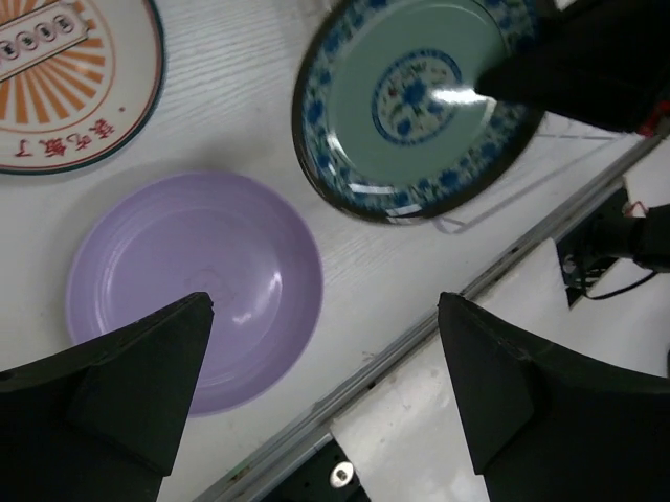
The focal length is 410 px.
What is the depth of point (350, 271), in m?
0.415
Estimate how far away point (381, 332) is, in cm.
44.7
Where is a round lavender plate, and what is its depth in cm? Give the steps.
Position in the image: (217, 234)
Opposite edges: (99, 221), (304, 346)
Apparent span = sqrt((304 - 99)**2 + (346 - 221)**2) = 240 px
True span ~ 19.3 cm
Depth = focal length * true span / apparent span = 410 * 19.3 / 240 = 33.0 cm
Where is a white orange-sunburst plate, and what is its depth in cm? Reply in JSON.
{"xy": [82, 62], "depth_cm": 27.6}
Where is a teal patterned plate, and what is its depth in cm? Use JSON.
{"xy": [399, 141], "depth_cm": 24.0}
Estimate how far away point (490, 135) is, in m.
0.249
